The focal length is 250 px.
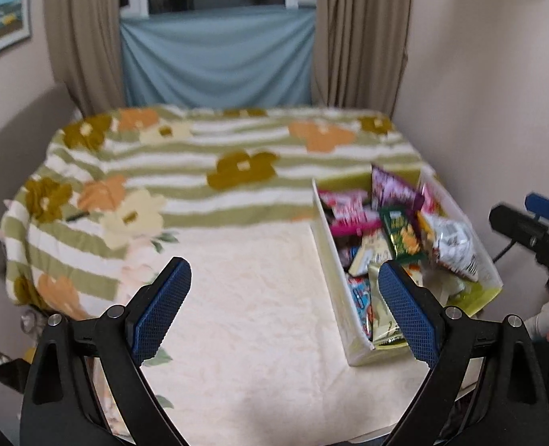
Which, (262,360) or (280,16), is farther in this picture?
(280,16)

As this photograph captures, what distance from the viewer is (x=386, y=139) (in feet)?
3.528

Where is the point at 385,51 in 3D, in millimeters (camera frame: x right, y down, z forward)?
(669, -1026, 1120)

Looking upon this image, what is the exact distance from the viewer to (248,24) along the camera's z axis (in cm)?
109.3

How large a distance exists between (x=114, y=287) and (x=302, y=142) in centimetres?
90.6

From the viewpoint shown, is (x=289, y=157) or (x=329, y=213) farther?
(x=289, y=157)

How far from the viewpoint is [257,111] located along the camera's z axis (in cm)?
125.8

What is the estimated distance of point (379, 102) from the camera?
4.498 ft

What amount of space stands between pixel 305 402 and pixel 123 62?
1814 millimetres

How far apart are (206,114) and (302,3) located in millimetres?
888

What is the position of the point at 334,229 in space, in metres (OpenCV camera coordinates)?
(0.093, 0.010, 0.378)

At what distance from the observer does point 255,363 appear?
13.13 inches

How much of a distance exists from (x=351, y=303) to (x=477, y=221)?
3.088 ft

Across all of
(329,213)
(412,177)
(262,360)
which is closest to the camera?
(262,360)

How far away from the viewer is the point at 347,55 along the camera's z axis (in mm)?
1127

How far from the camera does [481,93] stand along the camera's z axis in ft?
2.070

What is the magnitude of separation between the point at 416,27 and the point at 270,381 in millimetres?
1641

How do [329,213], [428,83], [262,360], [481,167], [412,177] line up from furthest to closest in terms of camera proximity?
[428,83], [481,167], [412,177], [329,213], [262,360]

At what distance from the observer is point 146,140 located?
100.6cm

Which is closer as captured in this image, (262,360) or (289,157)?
(262,360)

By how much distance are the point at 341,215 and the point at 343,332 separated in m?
0.182

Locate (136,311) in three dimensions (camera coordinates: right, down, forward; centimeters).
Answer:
(-4.9, 3.3, 7.5)

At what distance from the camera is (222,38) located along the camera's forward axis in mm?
1145
